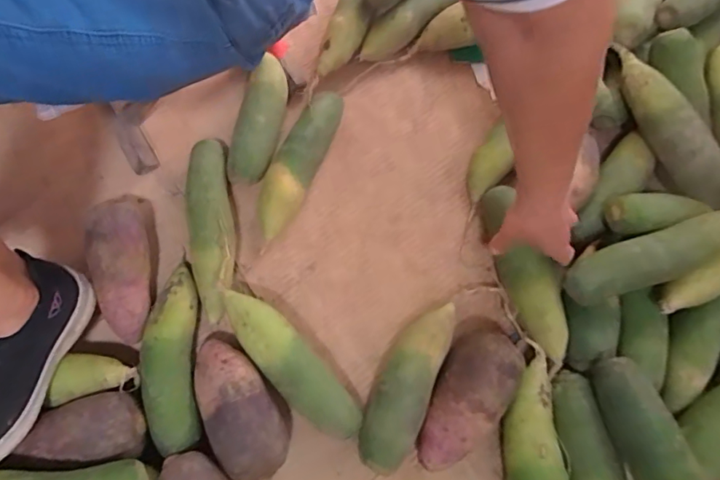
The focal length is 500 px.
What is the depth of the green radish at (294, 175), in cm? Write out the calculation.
Endpoints: (334, 92), (264, 241)
True size ≈ 21.0 cm
Size in the image = √((334 - 264)² + (241 - 92)²) = 165 px
Depth = focal length · true size / size in the image = 500 · 21.0 / 165 = 63.6 cm
